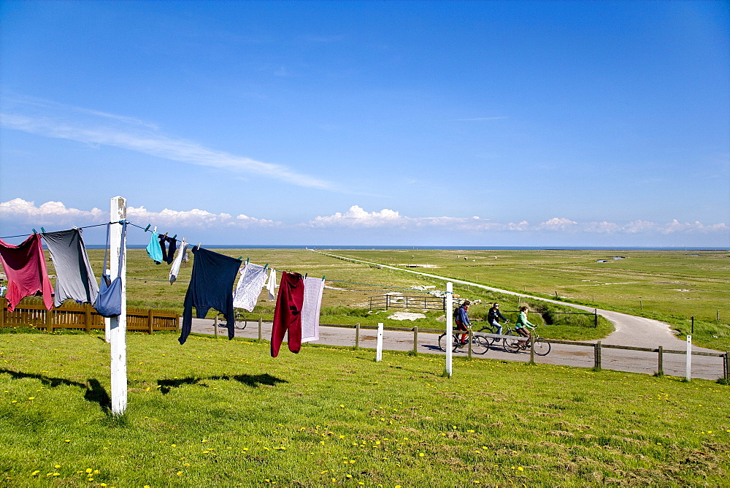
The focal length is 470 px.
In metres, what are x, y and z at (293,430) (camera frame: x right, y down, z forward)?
(-1.21, 3.17, 8.02)

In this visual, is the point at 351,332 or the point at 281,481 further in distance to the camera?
the point at 351,332

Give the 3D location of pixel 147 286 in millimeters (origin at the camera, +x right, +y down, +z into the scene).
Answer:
(-27168, 5233, 58938)

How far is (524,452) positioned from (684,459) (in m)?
2.47

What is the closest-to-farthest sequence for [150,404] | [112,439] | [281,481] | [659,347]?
[281,481] → [112,439] → [150,404] → [659,347]

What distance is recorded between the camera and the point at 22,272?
33.7ft

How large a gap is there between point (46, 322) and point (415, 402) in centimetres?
1801

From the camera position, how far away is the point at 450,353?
14.1 meters

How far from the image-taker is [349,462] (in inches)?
267

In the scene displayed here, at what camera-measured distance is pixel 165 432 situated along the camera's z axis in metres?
7.70

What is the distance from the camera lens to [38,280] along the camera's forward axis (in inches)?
404

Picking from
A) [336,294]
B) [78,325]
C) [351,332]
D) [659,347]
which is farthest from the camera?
[336,294]

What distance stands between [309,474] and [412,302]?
120ft

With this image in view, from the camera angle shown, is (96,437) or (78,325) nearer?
(96,437)

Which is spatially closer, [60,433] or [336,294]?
[60,433]

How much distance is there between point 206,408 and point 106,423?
65.5 inches

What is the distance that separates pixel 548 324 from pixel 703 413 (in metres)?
23.6

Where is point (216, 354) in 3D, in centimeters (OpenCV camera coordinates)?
(-488, 363, 1553)

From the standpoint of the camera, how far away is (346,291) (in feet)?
179

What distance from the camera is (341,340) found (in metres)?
23.2

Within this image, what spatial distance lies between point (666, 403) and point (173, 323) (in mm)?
20716

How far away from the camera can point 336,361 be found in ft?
51.1

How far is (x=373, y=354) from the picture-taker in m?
18.9
